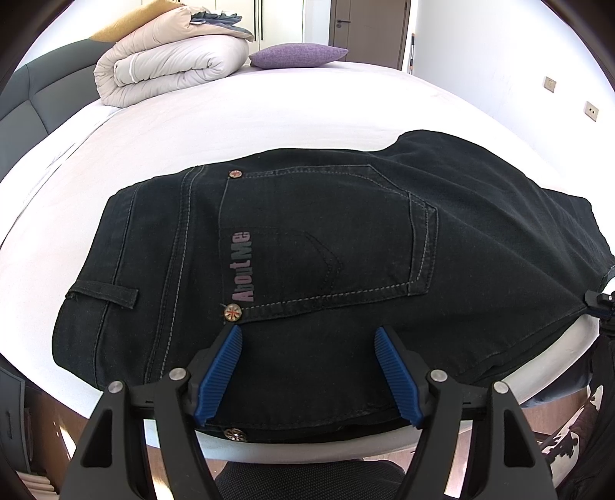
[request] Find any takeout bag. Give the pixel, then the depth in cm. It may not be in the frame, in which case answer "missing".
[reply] missing
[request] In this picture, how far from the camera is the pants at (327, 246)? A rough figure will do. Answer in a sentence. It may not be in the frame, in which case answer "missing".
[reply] It's roughly 12 centimetres from the lens.
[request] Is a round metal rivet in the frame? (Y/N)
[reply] Y
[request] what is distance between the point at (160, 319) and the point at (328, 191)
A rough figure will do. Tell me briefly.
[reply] Roughly 13 centimetres in a straight line.
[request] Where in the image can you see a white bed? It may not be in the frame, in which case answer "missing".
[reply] (238, 115)
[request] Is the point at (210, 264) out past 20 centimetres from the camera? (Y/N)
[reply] N
